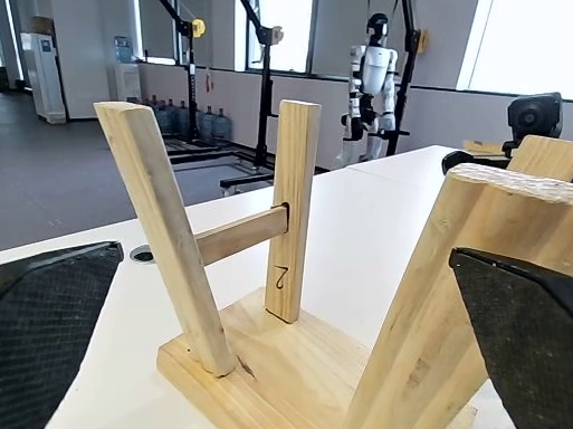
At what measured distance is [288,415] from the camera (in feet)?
0.81

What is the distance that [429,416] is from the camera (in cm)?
16.4

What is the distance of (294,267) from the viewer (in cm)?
32.6

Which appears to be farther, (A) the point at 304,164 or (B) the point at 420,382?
(A) the point at 304,164

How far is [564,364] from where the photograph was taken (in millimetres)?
59

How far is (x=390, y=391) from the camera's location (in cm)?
17.3

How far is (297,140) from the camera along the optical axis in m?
0.27

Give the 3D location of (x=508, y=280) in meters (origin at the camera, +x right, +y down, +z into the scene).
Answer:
(0.049, 0.015, 0.073)

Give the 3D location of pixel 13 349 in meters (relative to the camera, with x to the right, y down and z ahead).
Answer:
(-0.051, 0.025, 0.063)

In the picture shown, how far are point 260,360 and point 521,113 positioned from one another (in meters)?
0.33

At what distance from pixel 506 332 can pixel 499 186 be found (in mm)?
56

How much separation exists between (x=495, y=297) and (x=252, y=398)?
0.23 metres

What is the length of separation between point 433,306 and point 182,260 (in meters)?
0.15

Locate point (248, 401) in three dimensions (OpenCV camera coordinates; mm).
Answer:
(-29, 142, 253)

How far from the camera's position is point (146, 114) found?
18.0 cm

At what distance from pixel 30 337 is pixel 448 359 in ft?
0.50

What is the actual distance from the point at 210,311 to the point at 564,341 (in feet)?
0.72

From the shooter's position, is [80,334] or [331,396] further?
[331,396]

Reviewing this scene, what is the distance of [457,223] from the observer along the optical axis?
123mm

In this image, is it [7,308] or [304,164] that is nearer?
[7,308]

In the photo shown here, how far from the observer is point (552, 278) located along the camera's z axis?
0.07 meters

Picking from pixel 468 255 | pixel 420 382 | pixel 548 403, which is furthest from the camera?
pixel 420 382

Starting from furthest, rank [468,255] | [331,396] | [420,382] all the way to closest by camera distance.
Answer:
[331,396]
[420,382]
[468,255]
